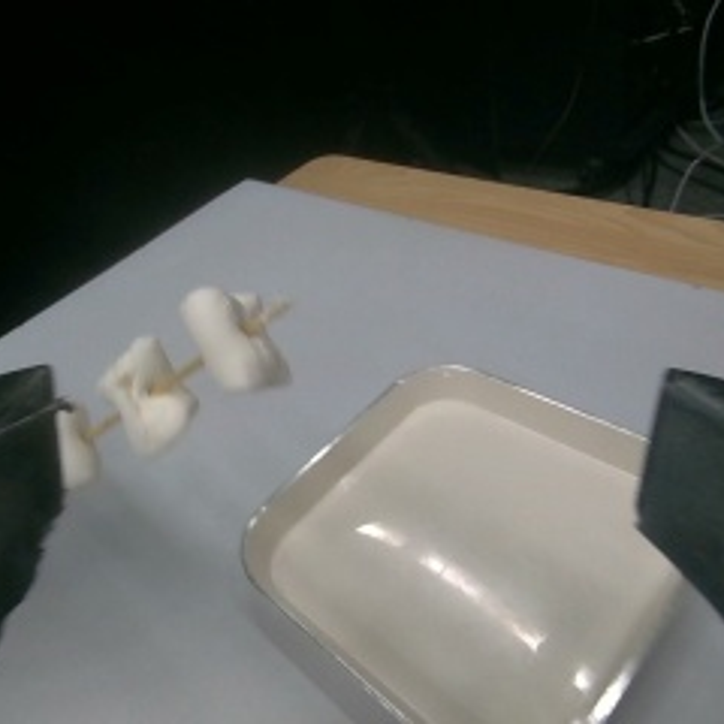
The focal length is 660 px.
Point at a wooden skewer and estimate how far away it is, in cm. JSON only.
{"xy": [161, 384], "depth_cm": 16.6}
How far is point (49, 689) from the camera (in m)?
0.277
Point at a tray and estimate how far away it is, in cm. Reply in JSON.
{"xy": [444, 550], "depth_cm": 27.3}
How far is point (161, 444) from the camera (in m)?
0.166
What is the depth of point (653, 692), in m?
0.216
